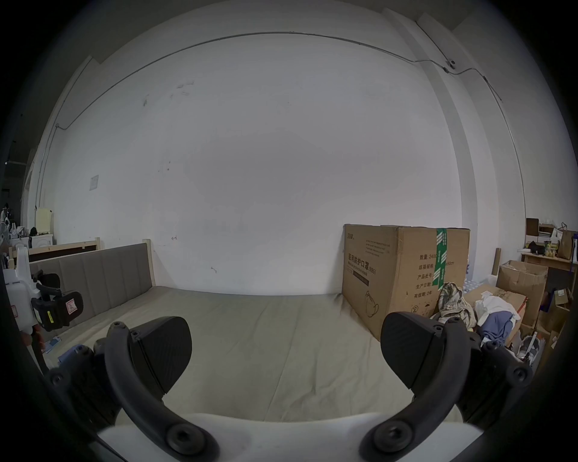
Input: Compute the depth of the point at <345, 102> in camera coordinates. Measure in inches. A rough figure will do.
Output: Its depth is about 43 inches.
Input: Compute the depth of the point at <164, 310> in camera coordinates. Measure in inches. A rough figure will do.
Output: Its depth is about 30 inches.
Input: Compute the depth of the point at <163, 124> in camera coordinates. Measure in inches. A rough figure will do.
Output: Its depth is about 41 inches.
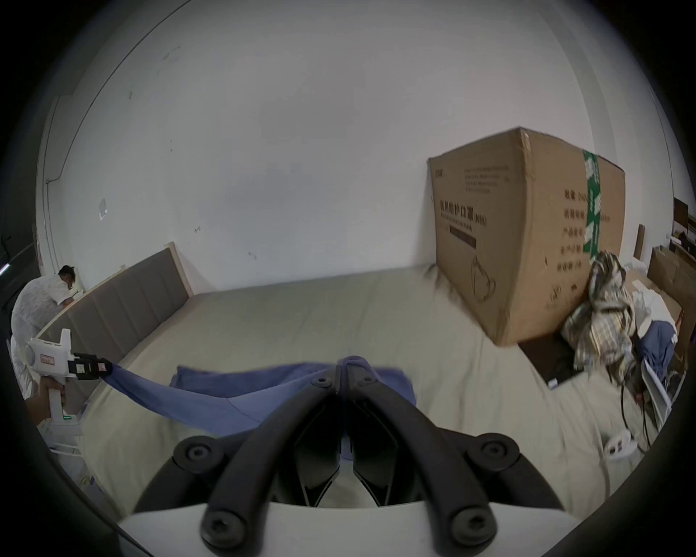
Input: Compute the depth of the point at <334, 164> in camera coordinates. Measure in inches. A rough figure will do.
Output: Its depth is about 31 inches.
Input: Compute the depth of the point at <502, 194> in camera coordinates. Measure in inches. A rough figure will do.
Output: Its depth is about 13 inches.
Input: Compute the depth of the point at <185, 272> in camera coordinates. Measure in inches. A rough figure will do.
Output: Its depth is about 42 inches.
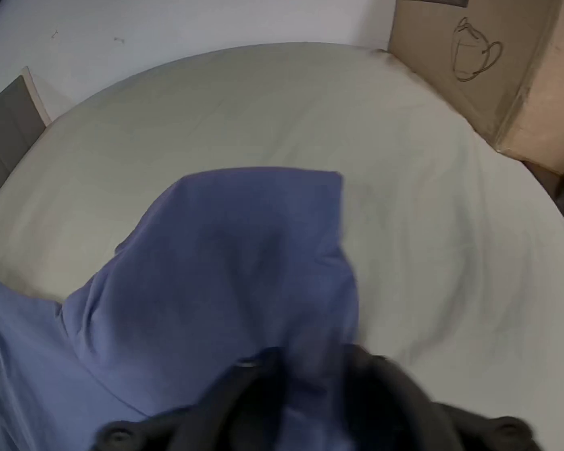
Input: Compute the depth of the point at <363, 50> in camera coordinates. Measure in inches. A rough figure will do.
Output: Its depth is about 23 inches.
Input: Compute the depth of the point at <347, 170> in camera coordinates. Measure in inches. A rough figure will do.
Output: Its depth is about 7 inches.
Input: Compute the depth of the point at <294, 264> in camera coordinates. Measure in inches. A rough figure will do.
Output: Its depth is about 7 inches.
